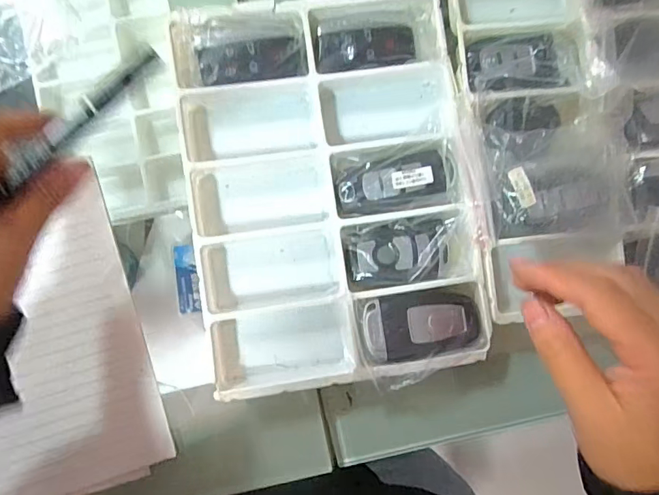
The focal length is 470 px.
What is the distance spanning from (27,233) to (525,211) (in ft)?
0.886

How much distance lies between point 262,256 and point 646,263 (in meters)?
0.242

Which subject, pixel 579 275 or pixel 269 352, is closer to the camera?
pixel 579 275

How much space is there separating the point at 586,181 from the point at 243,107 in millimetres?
224

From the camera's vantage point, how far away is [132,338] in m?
0.298

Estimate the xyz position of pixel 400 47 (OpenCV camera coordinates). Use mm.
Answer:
(46, -130, 305)

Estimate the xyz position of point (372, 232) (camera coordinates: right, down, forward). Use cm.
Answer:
(2.7, -0.9, 29.7)

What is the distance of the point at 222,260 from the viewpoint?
0.305 meters

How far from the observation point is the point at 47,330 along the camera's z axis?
11.42 inches

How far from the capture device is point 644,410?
7.48 inches

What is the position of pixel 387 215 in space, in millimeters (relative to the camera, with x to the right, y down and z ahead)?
(36, -20, 296)

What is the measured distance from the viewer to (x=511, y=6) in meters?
0.324

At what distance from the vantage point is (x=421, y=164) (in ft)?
0.965

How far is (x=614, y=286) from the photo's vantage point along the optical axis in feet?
0.670

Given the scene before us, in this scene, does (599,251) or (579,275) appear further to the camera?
(599,251)

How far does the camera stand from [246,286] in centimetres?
30.5

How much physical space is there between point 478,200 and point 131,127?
34.0cm

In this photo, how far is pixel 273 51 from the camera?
29.9 cm

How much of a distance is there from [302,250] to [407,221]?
0.233 ft

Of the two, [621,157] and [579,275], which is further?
[621,157]

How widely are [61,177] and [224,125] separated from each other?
11.6 cm
